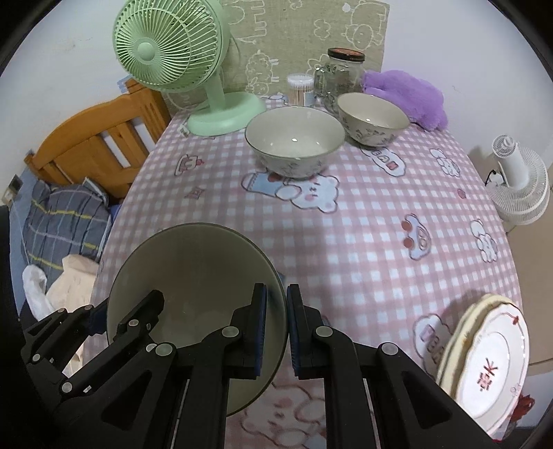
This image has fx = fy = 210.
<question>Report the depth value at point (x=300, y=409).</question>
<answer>around 157 millimetres</answer>
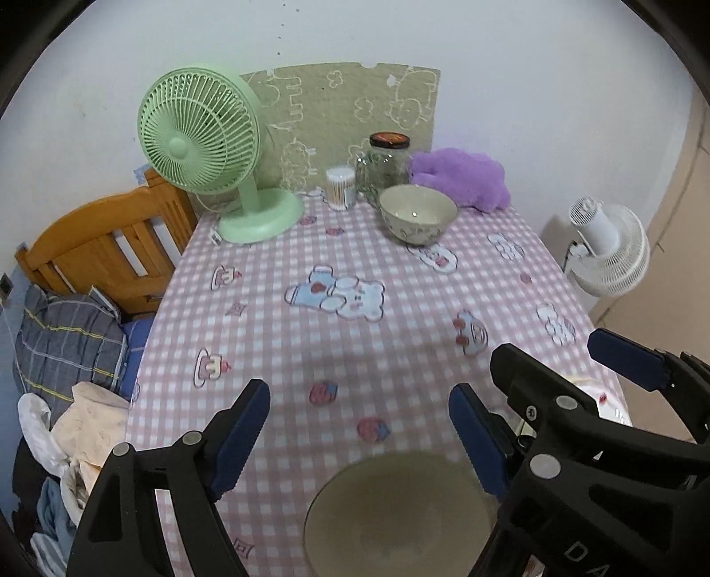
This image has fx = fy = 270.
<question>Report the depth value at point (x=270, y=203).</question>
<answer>around 483 millimetres</answer>
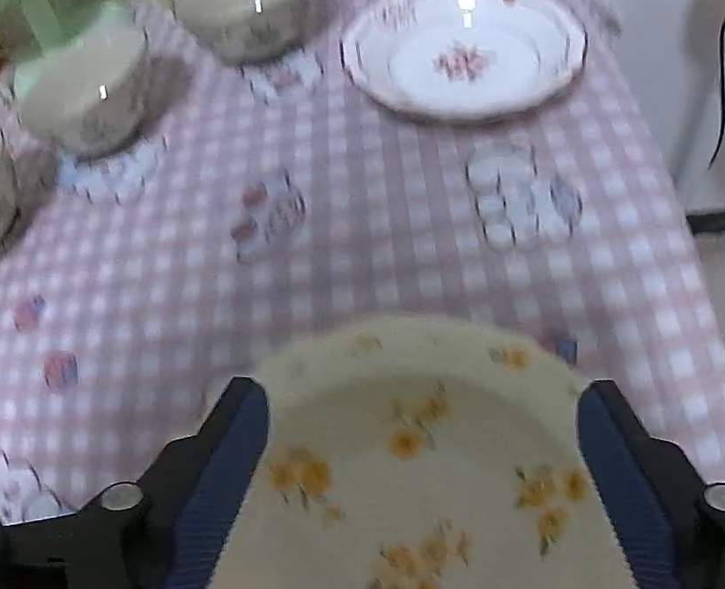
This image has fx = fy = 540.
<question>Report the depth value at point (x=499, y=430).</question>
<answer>around 211 millimetres</answer>
